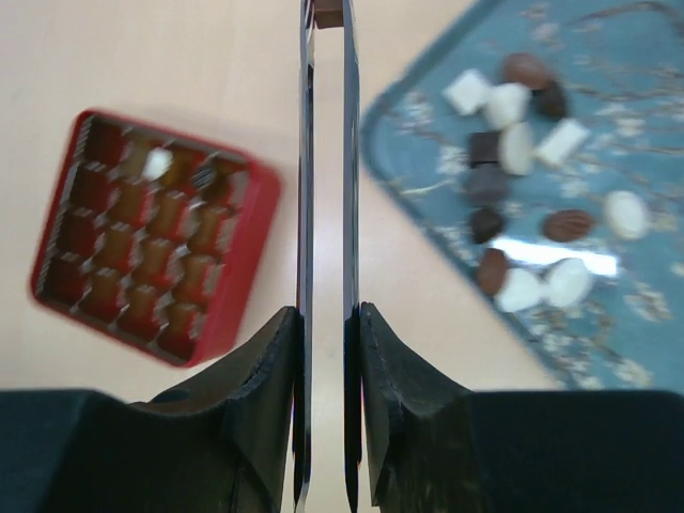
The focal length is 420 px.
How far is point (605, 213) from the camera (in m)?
0.307
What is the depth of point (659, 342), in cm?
30.0
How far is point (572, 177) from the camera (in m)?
0.317
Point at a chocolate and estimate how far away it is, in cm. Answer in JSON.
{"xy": [487, 223], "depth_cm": 31.2}
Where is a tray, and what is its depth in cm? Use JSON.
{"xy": [148, 255], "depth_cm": 38.9}
